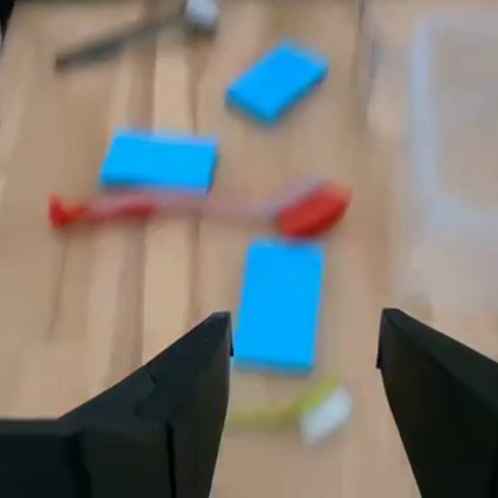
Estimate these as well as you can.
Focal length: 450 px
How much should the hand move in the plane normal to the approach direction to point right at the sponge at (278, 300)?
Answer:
0.5 centimetres to the right, 10.6 centimetres down
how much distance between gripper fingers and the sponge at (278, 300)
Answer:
around 24.8 centimetres
